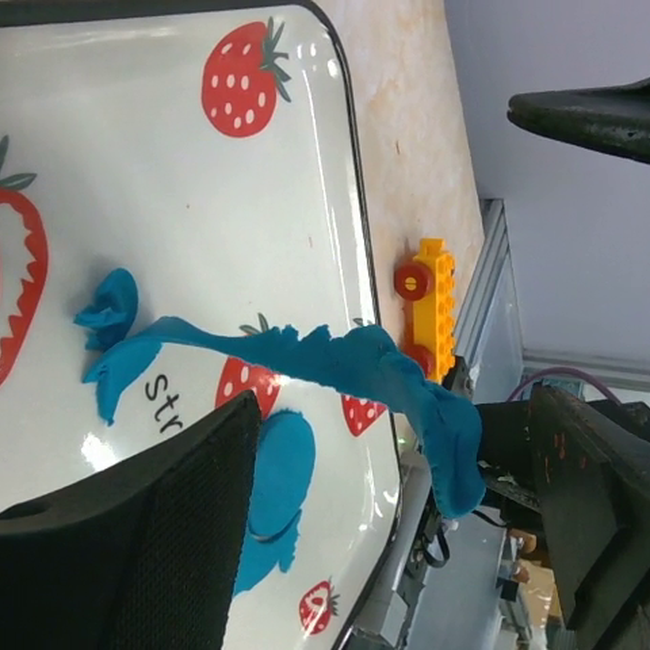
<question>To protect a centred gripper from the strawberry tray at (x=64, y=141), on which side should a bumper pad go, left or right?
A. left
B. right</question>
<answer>A</answer>
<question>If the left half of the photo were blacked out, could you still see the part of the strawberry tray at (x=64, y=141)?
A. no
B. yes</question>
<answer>A</answer>
